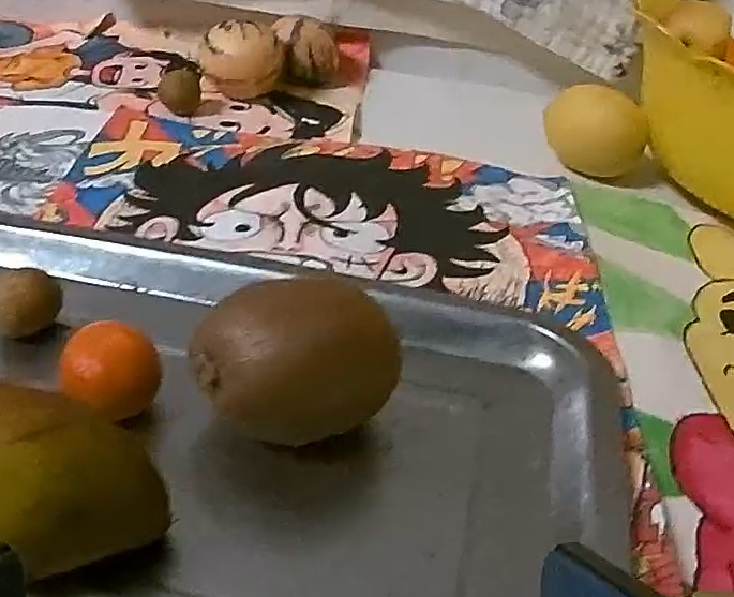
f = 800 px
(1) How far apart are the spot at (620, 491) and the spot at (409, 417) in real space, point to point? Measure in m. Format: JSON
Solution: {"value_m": 0.077}
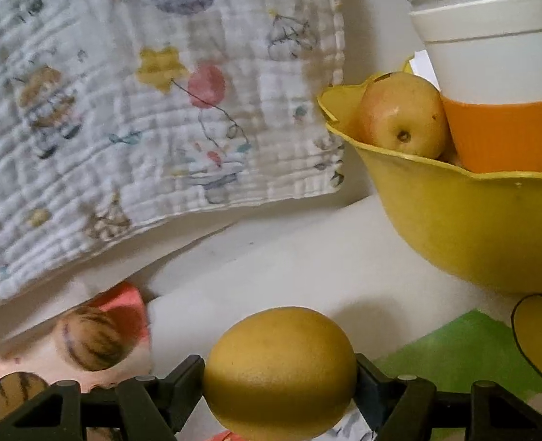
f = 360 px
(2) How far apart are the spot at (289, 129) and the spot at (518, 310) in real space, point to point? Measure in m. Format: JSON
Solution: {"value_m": 0.176}
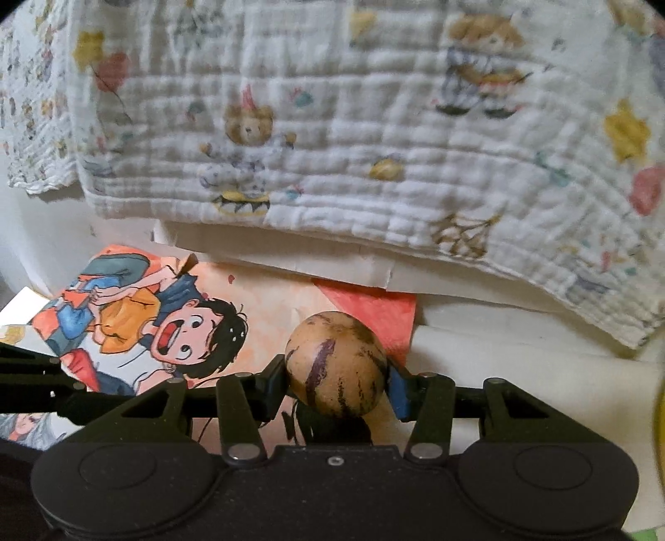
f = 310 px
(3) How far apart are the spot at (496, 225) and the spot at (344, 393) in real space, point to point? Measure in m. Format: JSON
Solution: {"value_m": 0.107}
